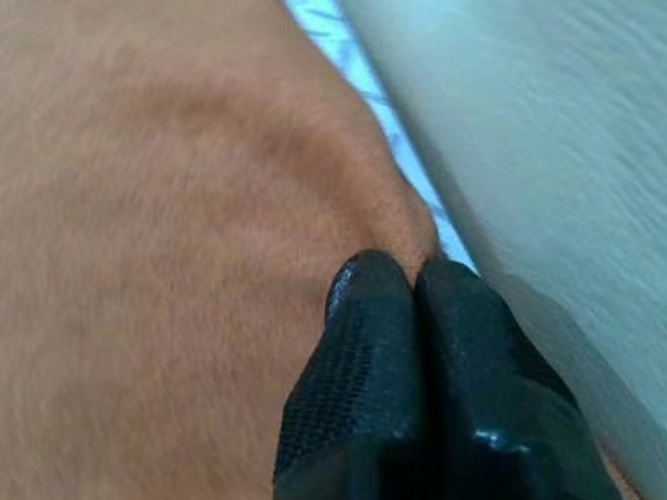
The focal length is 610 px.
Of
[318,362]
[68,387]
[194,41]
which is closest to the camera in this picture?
[318,362]

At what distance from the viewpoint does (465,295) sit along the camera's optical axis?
8.3 centimetres

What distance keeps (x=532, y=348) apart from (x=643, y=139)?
0.030 metres

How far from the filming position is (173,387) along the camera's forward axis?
9.6 cm

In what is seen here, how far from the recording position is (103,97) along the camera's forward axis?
0.389 feet

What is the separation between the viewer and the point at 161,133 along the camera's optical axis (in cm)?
11.5

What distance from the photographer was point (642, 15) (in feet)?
0.221

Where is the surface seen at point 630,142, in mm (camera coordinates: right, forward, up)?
(38, 76, 14)

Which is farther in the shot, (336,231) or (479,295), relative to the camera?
(336,231)

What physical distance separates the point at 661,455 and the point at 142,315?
8.9 centimetres

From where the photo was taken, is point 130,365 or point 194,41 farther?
point 194,41

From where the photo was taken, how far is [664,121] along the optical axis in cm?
7.0

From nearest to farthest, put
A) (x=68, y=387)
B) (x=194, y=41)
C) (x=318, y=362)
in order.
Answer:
(x=318, y=362)
(x=68, y=387)
(x=194, y=41)

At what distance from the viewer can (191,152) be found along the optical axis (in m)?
0.113

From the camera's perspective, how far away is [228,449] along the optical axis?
9.2 cm

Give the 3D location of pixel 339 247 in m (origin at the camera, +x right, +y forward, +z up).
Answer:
(0.001, 0.105, 0.000)

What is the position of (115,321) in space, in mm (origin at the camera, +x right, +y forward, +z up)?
(-35, 101, -12)

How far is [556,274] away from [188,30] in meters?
0.087

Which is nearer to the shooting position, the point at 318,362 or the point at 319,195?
the point at 318,362

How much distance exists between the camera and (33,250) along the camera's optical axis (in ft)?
0.352

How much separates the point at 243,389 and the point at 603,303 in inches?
2.32

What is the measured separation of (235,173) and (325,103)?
0.83 inches
